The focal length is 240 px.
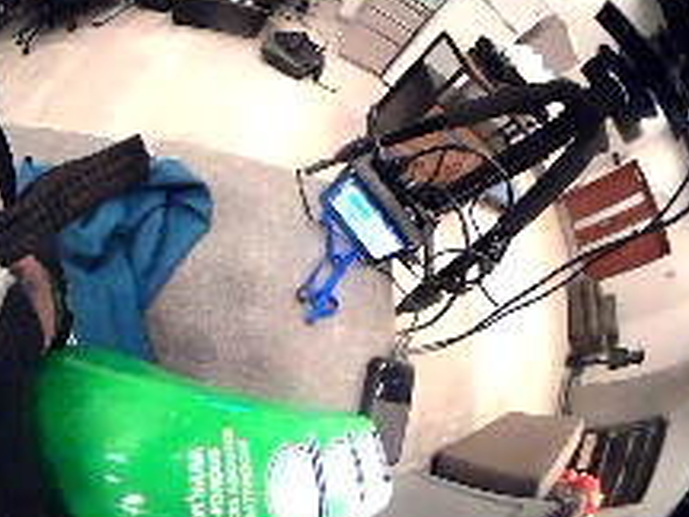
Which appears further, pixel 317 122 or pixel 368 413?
pixel 317 122

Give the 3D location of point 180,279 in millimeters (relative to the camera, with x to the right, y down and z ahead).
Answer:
(-183, 25, 234)

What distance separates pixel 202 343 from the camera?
22.7 centimetres

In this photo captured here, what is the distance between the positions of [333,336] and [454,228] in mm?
1263

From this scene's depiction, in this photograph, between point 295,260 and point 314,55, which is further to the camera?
point 314,55

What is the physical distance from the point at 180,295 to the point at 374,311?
0.246m

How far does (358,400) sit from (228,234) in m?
0.265

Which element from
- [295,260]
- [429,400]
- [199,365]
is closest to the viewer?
[199,365]

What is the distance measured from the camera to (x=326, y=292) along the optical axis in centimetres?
29.2

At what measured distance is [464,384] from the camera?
103.6 cm

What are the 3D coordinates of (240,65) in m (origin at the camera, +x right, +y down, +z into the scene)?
(-0.578, -1.105, 1.041)

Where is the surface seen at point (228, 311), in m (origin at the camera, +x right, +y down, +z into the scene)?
(-0.129, 0.060, 0.249)

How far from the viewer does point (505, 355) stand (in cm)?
117.7

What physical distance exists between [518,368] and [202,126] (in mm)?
2102

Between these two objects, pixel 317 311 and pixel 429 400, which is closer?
pixel 317 311

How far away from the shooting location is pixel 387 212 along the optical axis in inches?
10.10

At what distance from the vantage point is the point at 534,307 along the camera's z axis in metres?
1.408

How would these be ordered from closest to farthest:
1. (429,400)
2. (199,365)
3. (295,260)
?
(199,365), (295,260), (429,400)

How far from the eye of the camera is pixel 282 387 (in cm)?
24.9

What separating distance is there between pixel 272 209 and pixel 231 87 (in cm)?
114.6

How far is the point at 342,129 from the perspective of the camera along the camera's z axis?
115.0 centimetres

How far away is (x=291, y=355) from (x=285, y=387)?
38 millimetres

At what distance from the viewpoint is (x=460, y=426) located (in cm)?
95.9
